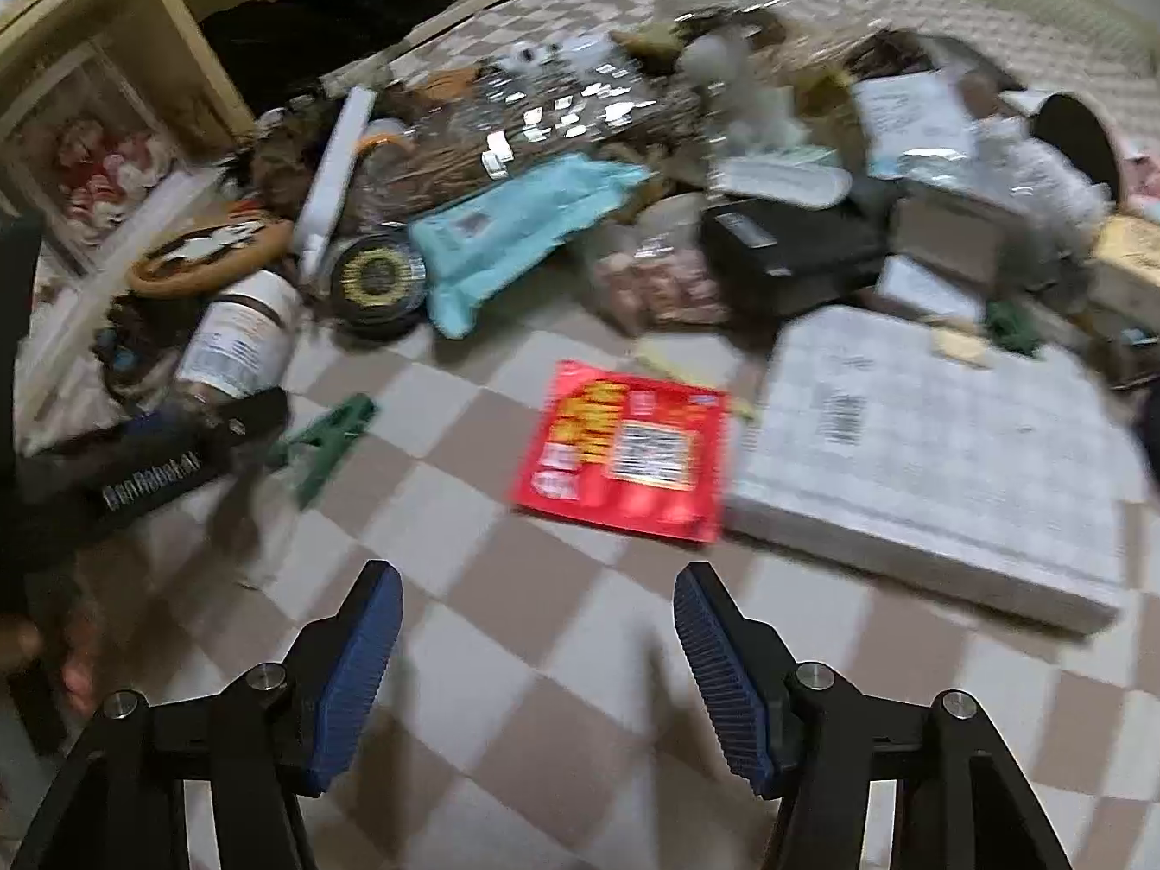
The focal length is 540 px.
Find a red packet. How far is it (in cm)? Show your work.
Position in the image: (624, 450)
Edge pixels: (537, 433), (719, 470)
Apparent size = √((719 - 537)² + (470 - 433)²) = 186 px
Real size ≈ 6.4 cm
Distance from the camera = focal length · real size / apparent size = 540 · 6.4 / 186 = 18.6 cm
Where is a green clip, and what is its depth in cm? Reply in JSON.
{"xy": [312, 454], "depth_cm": 19.9}
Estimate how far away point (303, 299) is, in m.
0.267
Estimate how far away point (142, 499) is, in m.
0.118
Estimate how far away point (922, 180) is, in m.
0.165
